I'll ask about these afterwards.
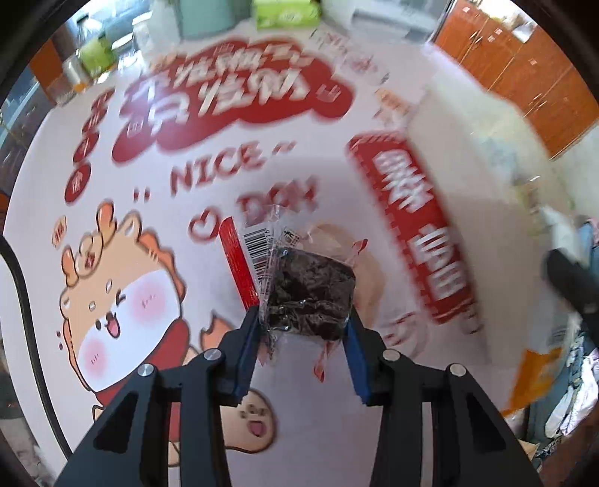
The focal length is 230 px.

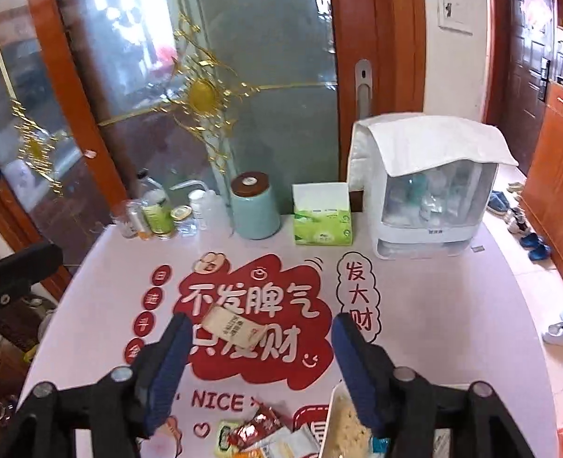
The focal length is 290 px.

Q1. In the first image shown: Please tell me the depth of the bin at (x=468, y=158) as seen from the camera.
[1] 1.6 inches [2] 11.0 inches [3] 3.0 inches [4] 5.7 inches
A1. [4]

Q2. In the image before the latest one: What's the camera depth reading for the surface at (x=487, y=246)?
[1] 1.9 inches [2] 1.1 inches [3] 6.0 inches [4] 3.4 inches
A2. [3]

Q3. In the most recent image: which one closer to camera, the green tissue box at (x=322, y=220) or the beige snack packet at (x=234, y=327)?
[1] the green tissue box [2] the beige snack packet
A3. [2]

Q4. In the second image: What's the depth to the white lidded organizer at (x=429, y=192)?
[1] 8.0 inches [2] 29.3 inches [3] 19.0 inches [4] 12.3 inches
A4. [3]

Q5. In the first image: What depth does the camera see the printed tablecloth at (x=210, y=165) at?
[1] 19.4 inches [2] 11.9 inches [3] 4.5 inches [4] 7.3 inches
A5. [4]

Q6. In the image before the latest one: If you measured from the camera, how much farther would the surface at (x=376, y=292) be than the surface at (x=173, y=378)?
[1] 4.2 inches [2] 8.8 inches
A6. [1]

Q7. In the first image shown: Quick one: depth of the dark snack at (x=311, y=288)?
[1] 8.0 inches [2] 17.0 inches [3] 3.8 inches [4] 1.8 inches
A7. [3]

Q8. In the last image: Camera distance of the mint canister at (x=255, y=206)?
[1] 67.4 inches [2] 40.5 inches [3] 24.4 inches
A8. [3]

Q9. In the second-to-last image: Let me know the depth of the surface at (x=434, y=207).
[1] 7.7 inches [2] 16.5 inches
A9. [1]

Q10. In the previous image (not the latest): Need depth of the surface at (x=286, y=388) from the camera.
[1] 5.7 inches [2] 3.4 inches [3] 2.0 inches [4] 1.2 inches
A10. [1]

